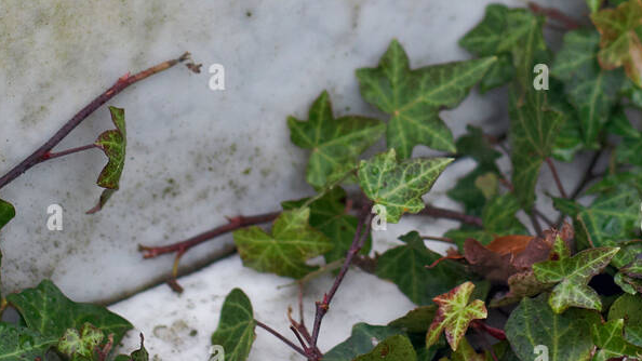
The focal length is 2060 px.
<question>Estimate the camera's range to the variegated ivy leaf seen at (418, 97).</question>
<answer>approximately 81.1 cm</answer>
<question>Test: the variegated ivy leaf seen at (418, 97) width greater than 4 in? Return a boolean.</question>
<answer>false</answer>
